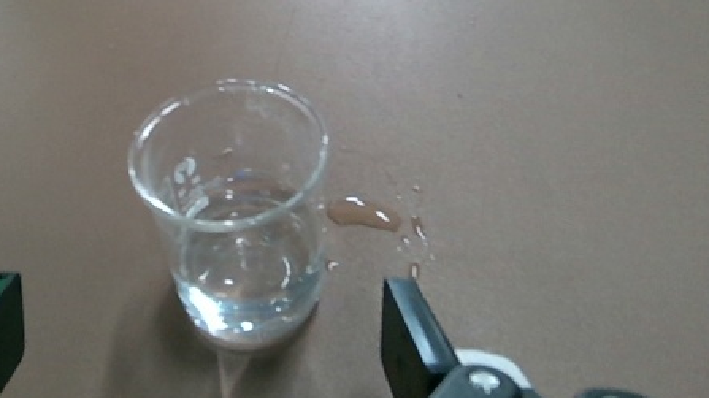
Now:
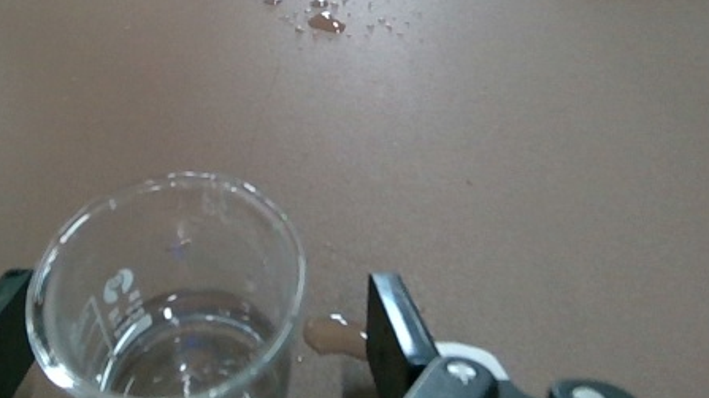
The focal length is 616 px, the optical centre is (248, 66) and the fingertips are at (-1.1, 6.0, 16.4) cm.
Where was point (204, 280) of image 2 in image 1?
[248, 167]
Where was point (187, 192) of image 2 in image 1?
[234, 95]
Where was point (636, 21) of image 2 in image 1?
out of view
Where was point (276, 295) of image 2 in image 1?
[306, 168]
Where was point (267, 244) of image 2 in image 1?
[298, 130]
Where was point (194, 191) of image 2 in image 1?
[238, 94]
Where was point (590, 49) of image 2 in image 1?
out of view
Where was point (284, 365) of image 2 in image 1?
[313, 222]
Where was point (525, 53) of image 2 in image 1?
out of view
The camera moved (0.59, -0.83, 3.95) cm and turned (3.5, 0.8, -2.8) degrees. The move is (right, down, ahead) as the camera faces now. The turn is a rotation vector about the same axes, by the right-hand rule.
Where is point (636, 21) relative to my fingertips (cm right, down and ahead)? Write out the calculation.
Match in image 1: out of view, so can't triangulate
Depth ≈ 28.6 cm
Right of the camera ≈ 18.2 cm
Down from the camera ≈ -2.1 cm
Offset = (right, down, depth) - fingertips = (18.2, -2.1, 28.6) - (-1.1, 6.0, 16.4) = (19.3, -8.1, 12.2) cm
Between the fingers? no
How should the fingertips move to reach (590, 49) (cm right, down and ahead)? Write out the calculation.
Match in image 1: out of view, so can't triangulate
Depth ≈ 26.7 cm
Right of the camera ≈ 15.0 cm
Down from the camera ≈ -0.7 cm
Offset = (right, down, depth) - fingertips = (15.0, -0.7, 26.7) - (-1.1, 6.0, 16.4) = (16.1, -6.7, 10.3) cm
Between the fingers? no
